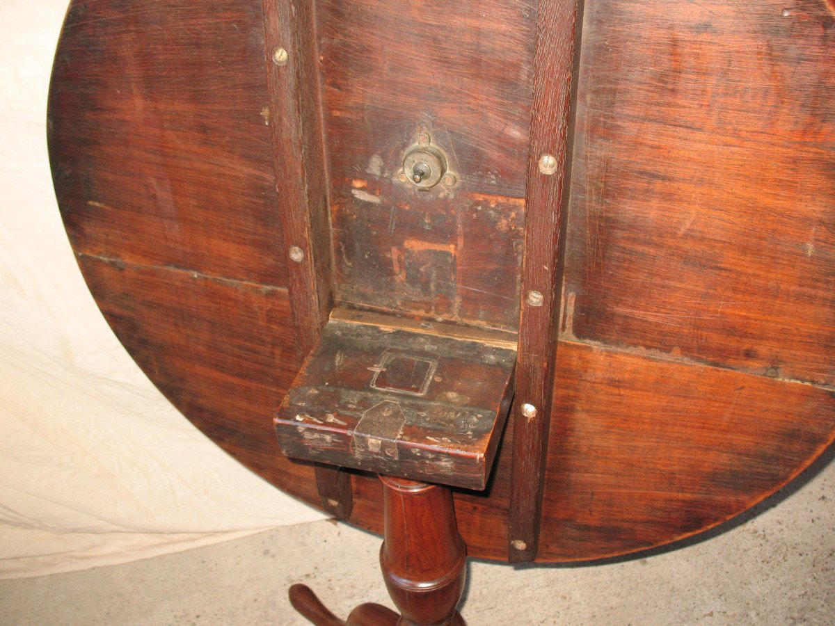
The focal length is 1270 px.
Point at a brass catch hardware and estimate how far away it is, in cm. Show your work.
Pixel: (426, 164)
Edges: (410, 145), (447, 186)
Span in pixels = √((447 − 410)² + (186 − 145)²) = 55 px
True span ≈ 5.0 cm
Distance = focal length × true span ÷ span in pixels = 1270 × 5.0 ÷ 55 = 115.5 cm
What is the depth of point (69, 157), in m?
1.326
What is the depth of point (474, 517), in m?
1.371
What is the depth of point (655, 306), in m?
1.156
